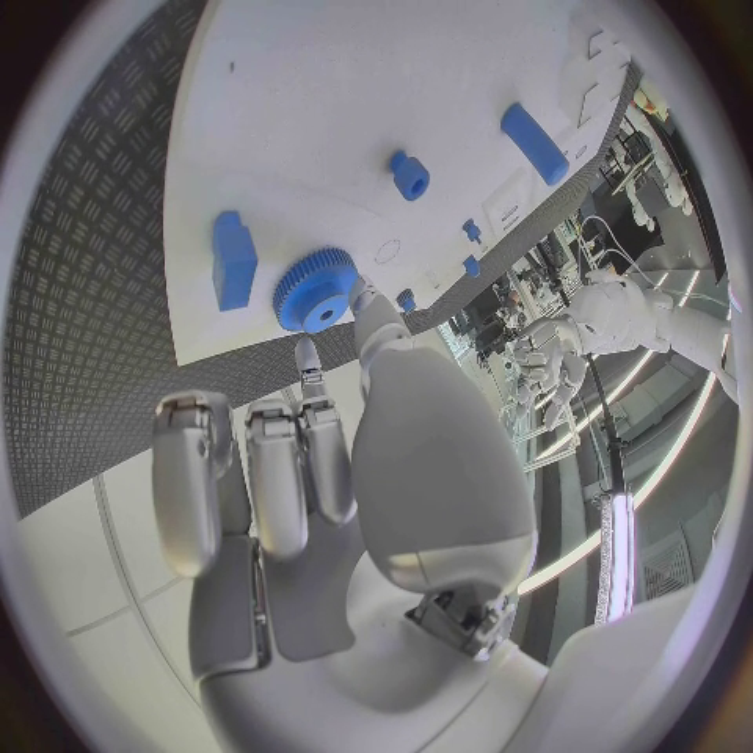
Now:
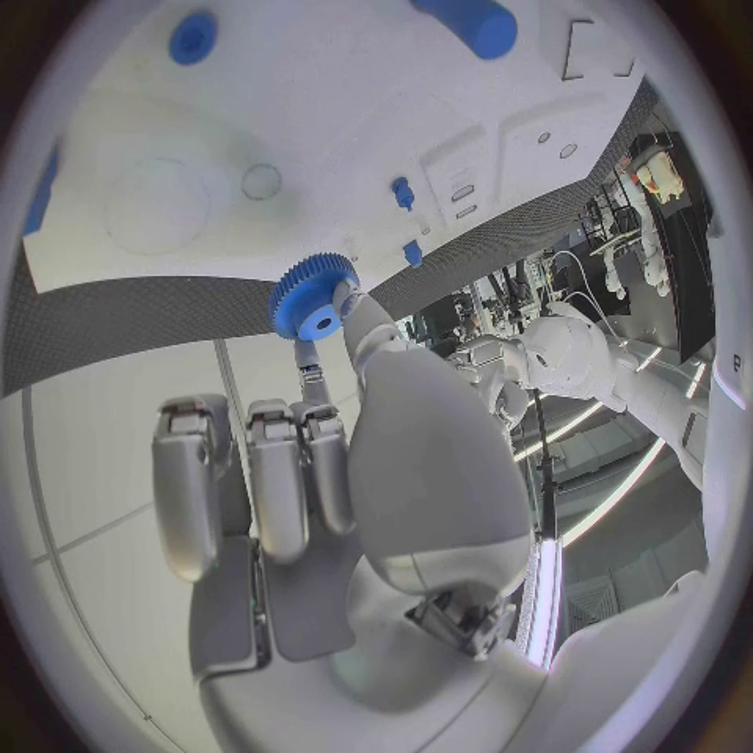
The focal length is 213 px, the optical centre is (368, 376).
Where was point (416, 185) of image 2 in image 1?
[479, 221]
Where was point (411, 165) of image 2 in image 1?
[476, 209]
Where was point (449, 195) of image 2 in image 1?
[500, 218]
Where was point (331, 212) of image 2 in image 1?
[421, 258]
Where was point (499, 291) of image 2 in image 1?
[536, 264]
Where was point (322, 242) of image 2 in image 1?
[409, 280]
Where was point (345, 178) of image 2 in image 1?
[435, 233]
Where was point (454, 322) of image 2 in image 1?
[496, 305]
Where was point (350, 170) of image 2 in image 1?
[439, 227]
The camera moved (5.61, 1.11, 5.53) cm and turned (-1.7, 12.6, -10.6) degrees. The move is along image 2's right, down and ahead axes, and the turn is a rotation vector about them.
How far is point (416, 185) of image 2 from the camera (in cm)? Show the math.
Same point in image 1: (479, 221)
Lens distortion: too large to triangulate
Depth ≈ 15.1 cm
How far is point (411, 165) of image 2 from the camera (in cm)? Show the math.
Same point in image 1: (476, 209)
Lens distortion: too large to triangulate
Depth ≈ 12.7 cm
